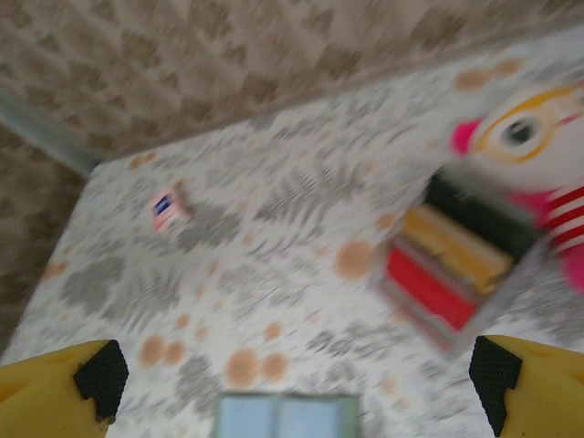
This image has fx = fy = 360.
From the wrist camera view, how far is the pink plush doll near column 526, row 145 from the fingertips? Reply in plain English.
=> 280 mm, roughly.
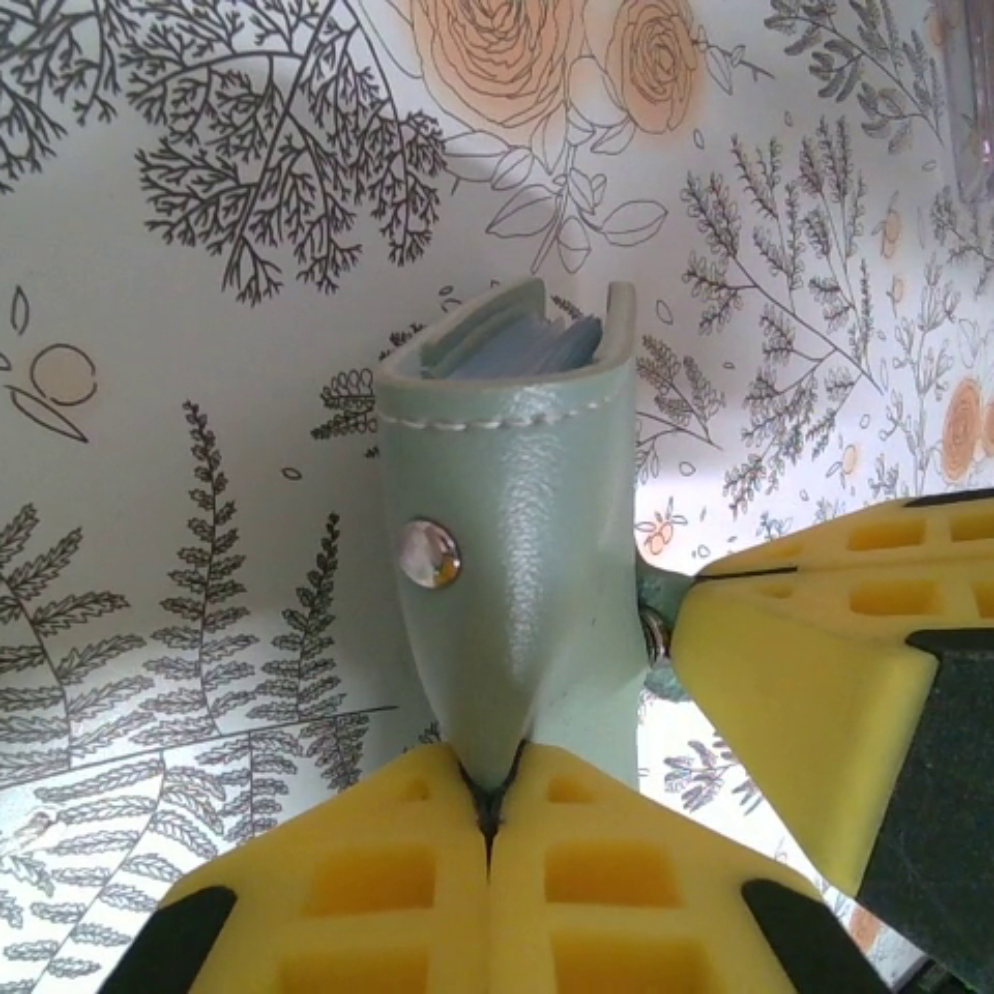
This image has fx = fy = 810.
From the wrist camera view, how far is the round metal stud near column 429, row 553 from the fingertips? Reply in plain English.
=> 33 mm, roughly.
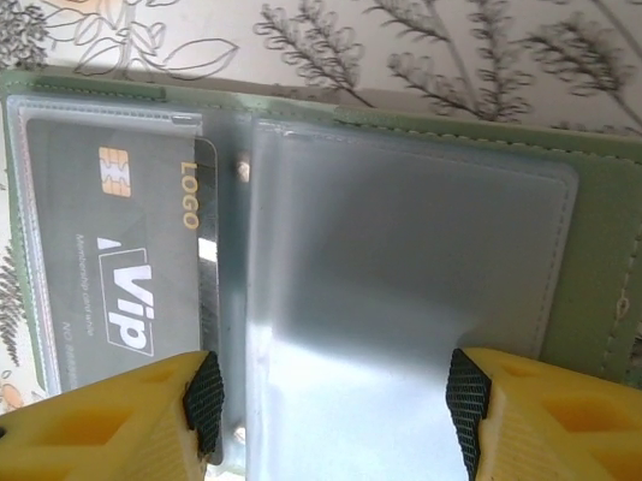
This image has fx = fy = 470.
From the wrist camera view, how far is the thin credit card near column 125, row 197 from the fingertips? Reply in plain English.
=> 66 mm, roughly.
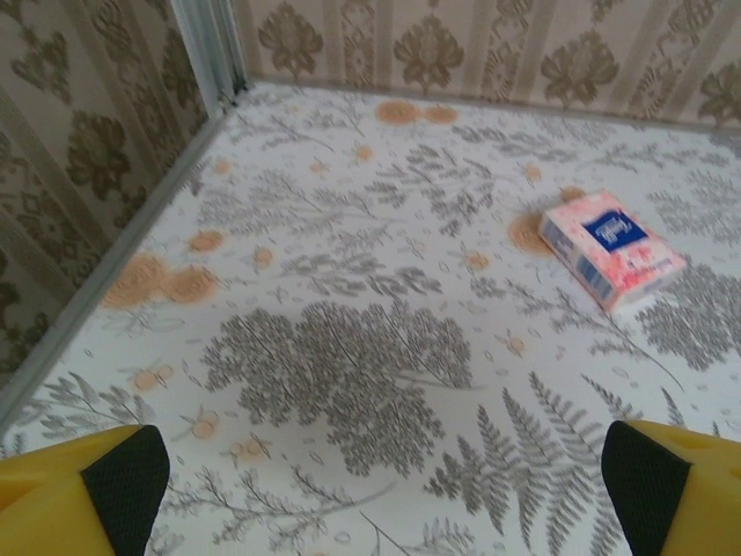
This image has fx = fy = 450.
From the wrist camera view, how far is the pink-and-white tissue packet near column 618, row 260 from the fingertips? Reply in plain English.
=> 235 mm, roughly.
